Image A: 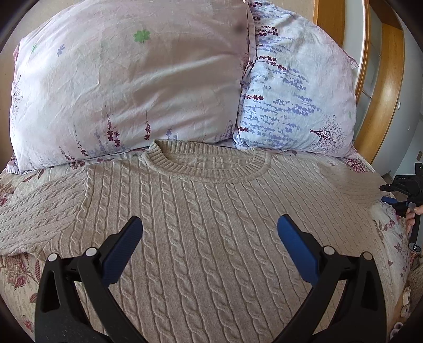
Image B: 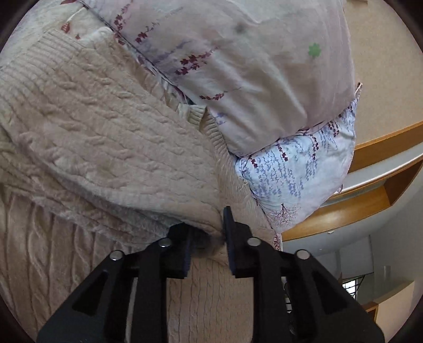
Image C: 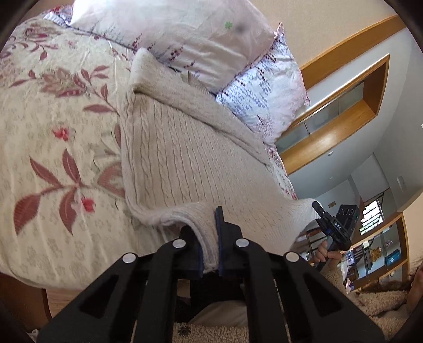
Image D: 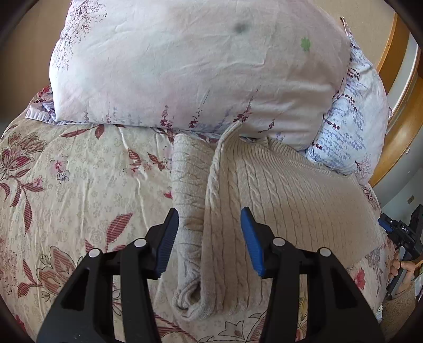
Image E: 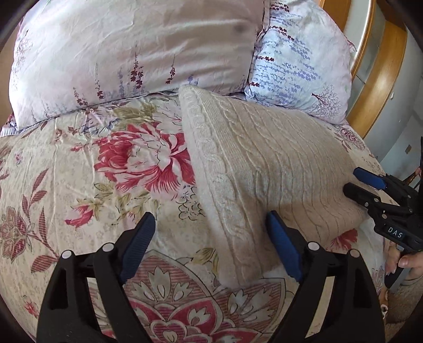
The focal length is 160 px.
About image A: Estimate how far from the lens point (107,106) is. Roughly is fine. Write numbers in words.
eighteen centimetres
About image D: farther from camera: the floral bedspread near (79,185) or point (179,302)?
the floral bedspread near (79,185)
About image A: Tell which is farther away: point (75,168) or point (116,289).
point (75,168)
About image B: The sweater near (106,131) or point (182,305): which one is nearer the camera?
the sweater near (106,131)
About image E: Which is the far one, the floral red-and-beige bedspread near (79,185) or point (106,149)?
point (106,149)
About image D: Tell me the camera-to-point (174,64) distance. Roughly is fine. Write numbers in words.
fourteen centimetres
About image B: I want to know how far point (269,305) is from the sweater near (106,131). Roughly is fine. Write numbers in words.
eleven centimetres
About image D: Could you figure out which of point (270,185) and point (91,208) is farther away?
point (270,185)
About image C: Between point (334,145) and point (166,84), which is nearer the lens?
point (166,84)
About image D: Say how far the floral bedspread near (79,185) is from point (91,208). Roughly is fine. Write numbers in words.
three centimetres
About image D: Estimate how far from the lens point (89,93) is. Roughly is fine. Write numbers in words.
fourteen centimetres
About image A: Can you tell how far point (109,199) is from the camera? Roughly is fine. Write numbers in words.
eighteen centimetres
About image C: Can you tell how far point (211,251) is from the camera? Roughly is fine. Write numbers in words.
eight centimetres
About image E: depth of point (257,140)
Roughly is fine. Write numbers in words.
thirteen centimetres
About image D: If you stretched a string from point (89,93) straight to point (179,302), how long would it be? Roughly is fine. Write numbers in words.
twenty-four centimetres
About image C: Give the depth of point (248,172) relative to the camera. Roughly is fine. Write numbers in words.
thirty-six centimetres
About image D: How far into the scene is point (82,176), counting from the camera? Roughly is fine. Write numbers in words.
fourteen centimetres
